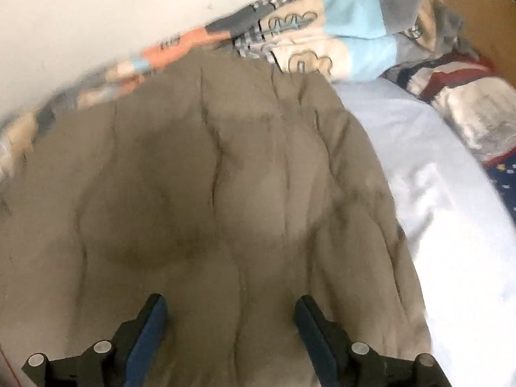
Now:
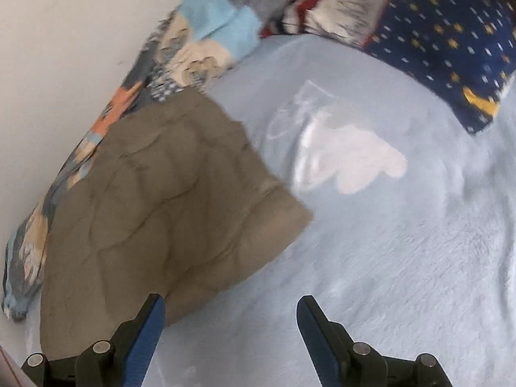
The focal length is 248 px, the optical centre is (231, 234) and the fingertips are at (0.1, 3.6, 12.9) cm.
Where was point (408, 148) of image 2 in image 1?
[497, 312]
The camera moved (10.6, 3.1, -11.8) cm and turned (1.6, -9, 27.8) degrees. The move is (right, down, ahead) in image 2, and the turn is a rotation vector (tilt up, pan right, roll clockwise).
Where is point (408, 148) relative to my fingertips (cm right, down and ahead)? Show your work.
Same point in image 1: (497, 312)
Lens distortion: too large to triangulate
Depth ≈ 19.5 cm
Right of the camera ≈ 18.2 cm
Down from the camera ≈ -8.8 cm
From the fingertips = (right, down, depth) - fingertips = (18.2, -8.8, 19.5) - (0.1, 3.6, 12.9) = (18.1, -12.4, 6.6) cm
Between the fingers? no
